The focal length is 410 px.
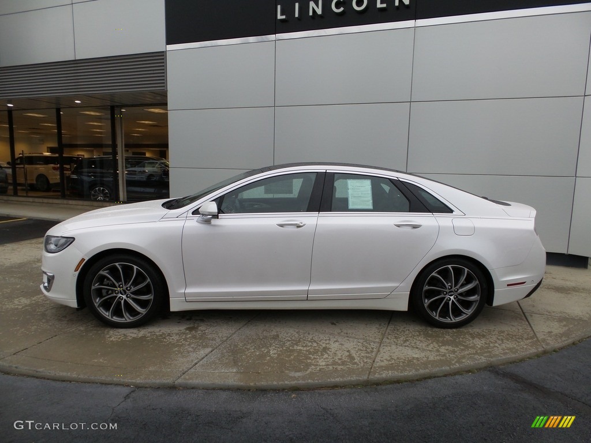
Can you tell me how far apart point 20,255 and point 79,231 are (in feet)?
13.4

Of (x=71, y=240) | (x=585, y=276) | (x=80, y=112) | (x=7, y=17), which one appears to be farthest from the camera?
(x=80, y=112)

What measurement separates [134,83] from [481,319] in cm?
900

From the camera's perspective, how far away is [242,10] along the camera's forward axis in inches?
330

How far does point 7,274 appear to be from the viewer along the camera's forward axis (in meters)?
5.96

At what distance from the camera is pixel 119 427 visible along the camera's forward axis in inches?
105

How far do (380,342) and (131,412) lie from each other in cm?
219

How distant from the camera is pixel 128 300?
158 inches

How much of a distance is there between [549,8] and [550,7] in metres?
0.03

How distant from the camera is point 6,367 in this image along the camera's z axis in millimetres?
3404

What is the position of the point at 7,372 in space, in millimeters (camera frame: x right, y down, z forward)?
(-2360, 1238, 3373)

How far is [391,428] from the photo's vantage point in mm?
2682

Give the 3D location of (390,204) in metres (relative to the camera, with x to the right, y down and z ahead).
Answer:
(0.95, -0.17, 4.11)

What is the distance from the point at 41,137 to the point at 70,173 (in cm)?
187

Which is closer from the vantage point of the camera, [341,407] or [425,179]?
[341,407]

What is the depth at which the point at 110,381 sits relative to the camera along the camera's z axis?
10.5ft

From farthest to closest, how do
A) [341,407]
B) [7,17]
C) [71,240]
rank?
[7,17]
[71,240]
[341,407]

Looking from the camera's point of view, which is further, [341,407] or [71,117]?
[71,117]

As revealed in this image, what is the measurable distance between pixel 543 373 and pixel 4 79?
13.8 metres

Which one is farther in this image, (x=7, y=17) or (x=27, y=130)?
(x=27, y=130)

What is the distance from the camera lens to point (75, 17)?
10133mm

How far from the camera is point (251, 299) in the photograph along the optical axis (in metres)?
4.01

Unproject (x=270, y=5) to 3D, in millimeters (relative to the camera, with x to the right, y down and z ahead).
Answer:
(-487, -4295, 8172)
